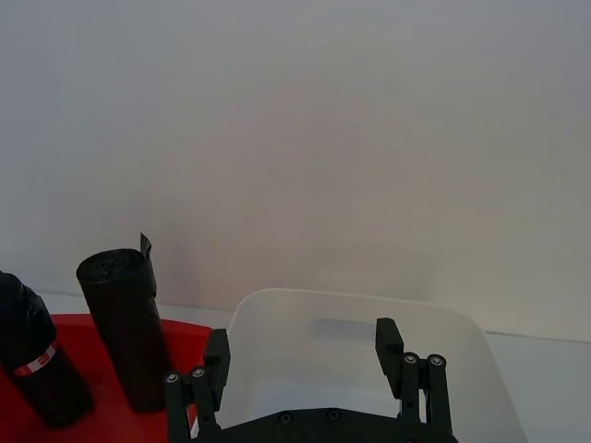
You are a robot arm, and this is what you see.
Please verify whether the lens is less than 0.2 meters from the white box located at x=277, y=317.
Answer:
No
Depth to the point at x=20, y=109, please. In m, please. Leave out the unit.
Answer:
0.325
How far back from the point at x=271, y=304 is the point at x=573, y=321 along the optical axis, in m? Leave out the unit.
Answer:
0.081
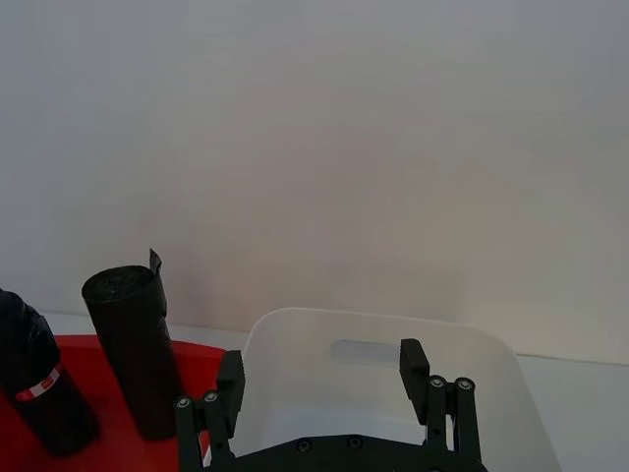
Please verify whether the lens is less than 0.5 meters from the white box located at x=394, y=394.
Answer:
Yes
Depth to the point at x=520, y=301, please. In m, please. Leave out the unit.
Answer:
0.381
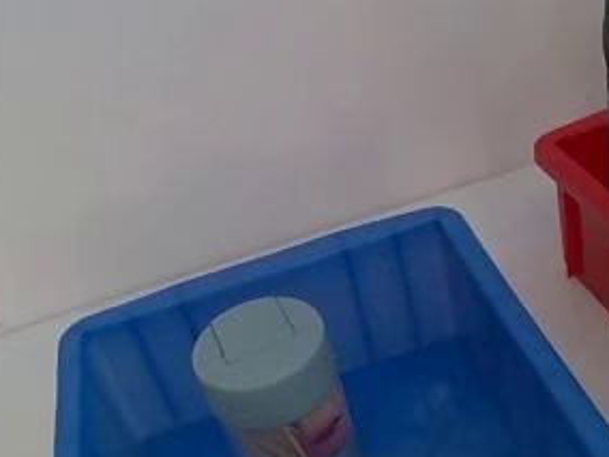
Please verify whether the lens is less than 0.2 meters from the point at x=438, y=86.
Answer:
No
Depth to the point at x=550, y=194, please. In m, please. Leave out the unit.
Answer:
0.480
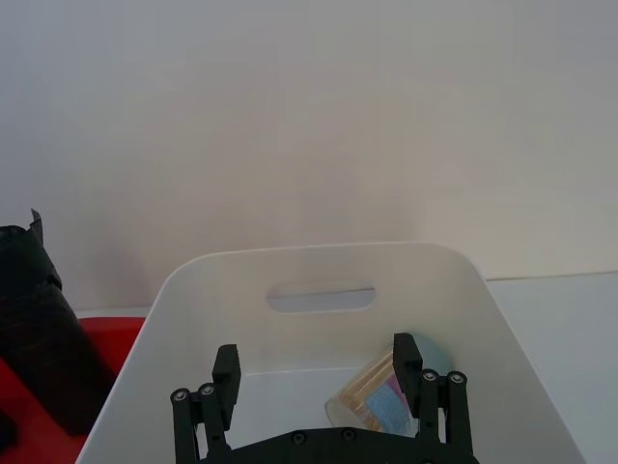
Please verify whether the lens is less than 0.2 meters from the white box located at x=319, y=281.
Answer:
No
Depth to the point at x=93, y=446, please. In m, please. Leave out the unit.
Answer:
0.161
